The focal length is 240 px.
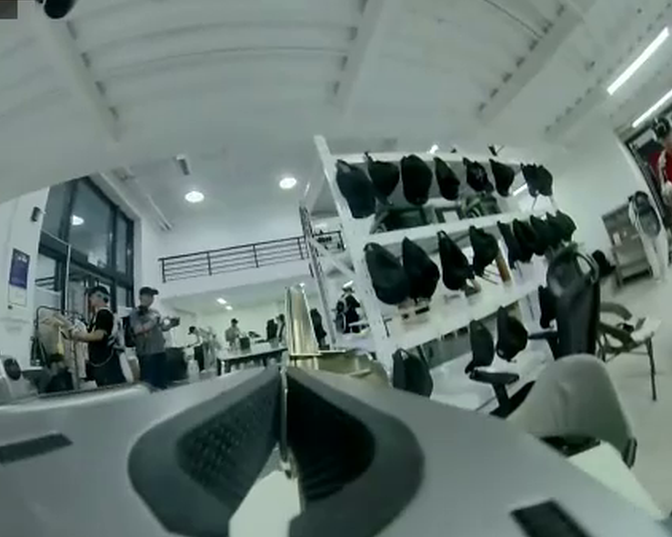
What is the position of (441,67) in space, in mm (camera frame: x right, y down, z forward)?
(1092, -1816, 1808)

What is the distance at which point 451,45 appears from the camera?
5.158 feet

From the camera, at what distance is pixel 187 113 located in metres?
1.48

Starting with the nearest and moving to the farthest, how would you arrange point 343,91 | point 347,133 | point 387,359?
point 387,359, point 343,91, point 347,133

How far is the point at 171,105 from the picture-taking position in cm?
134.5

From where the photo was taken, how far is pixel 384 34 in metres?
1.22

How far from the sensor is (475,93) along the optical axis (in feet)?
7.31

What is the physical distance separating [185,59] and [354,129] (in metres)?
1.54

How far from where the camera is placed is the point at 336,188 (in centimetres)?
104.4

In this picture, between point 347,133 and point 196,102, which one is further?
point 347,133

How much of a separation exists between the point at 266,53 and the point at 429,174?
1.40 metres

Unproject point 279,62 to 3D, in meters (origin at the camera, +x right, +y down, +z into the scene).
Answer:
(-0.349, -1.526, 1.387)

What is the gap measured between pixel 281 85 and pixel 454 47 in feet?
5.23

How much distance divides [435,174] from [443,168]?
60mm

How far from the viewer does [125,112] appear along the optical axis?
1175 millimetres

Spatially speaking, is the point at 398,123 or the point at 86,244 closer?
the point at 398,123

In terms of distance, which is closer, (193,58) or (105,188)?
(193,58)

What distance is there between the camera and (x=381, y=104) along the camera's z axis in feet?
6.97

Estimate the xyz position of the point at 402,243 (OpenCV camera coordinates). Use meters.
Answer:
(0.291, -0.108, 1.064)

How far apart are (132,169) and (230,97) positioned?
4433 millimetres

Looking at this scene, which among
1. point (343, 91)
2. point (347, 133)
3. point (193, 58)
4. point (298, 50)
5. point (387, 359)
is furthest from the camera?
point (347, 133)

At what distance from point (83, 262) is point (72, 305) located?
85.8 cm

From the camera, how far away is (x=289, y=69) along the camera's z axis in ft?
4.81
